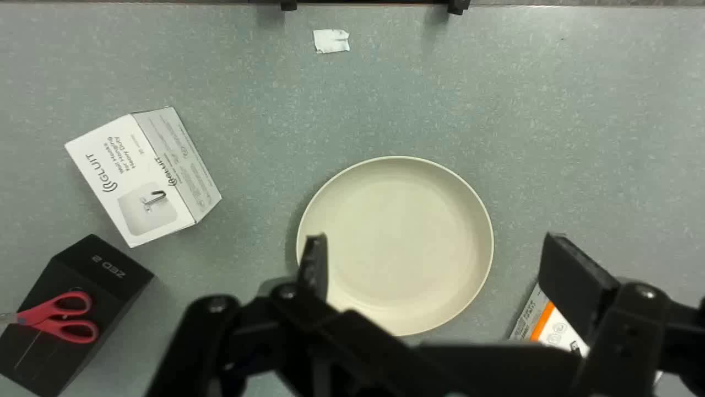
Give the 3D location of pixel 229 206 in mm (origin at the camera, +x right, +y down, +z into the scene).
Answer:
(-167, 8, 541)

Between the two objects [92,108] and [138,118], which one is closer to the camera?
[138,118]

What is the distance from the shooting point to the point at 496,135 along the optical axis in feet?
1.66

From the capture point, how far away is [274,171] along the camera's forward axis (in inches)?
20.68

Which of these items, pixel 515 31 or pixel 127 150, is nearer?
pixel 127 150

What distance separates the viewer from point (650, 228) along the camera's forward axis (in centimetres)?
54.3

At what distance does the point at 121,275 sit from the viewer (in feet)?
1.75

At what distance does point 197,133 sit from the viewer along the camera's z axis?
51.2 cm

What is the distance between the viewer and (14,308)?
59.6 centimetres

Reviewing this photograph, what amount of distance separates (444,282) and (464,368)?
491 millimetres

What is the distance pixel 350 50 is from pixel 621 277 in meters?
0.48

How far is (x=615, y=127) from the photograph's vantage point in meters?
0.50

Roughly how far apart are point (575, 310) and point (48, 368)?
64.6 cm

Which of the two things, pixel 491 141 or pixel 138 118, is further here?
pixel 491 141

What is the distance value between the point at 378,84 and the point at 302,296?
415 mm

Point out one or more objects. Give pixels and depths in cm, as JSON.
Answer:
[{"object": "plate", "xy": [408, 231], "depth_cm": 54.4}]

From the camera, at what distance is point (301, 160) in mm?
521

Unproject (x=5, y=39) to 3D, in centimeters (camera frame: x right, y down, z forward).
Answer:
(-41.5, -19.1, 48.2)
